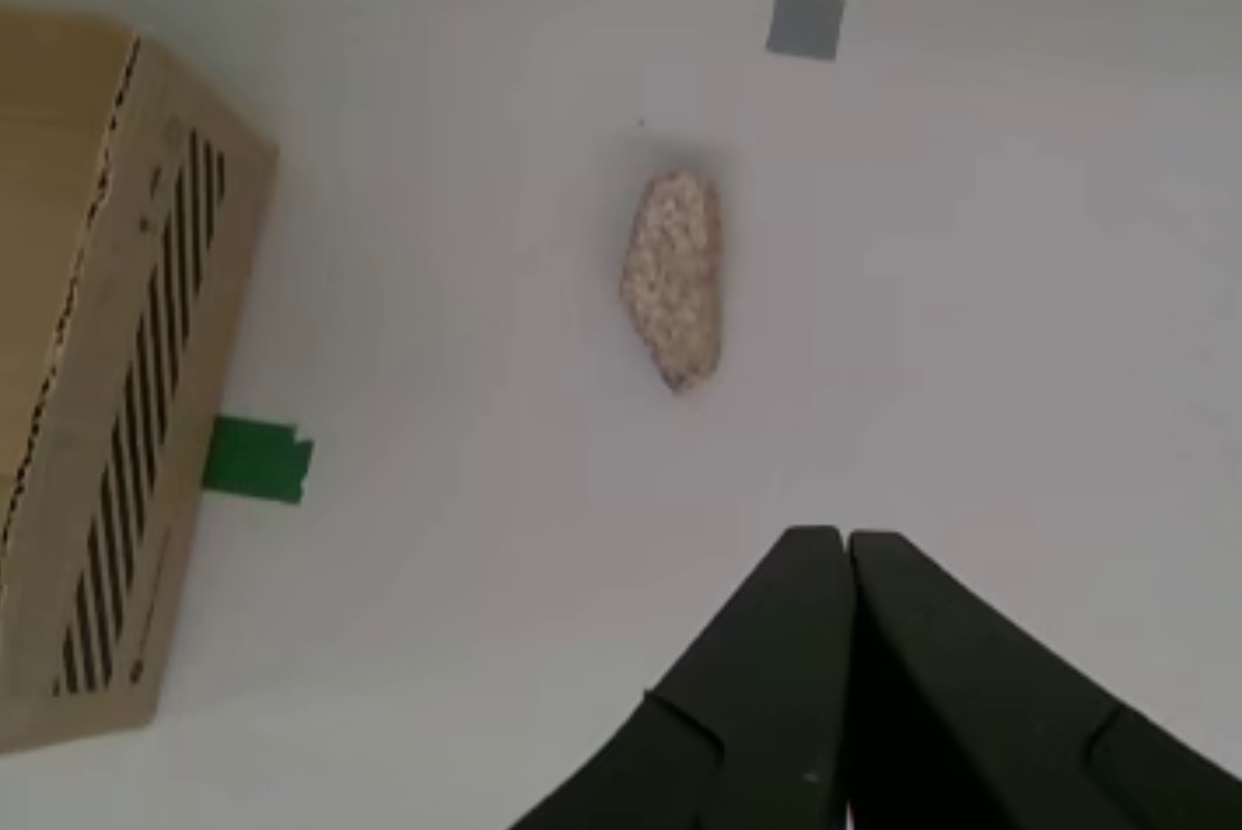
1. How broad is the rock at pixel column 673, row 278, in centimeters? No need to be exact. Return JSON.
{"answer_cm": 3}
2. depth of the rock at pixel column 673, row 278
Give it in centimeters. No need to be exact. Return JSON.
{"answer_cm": 45}
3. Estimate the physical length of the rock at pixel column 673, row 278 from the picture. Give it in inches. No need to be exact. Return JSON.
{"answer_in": 3}
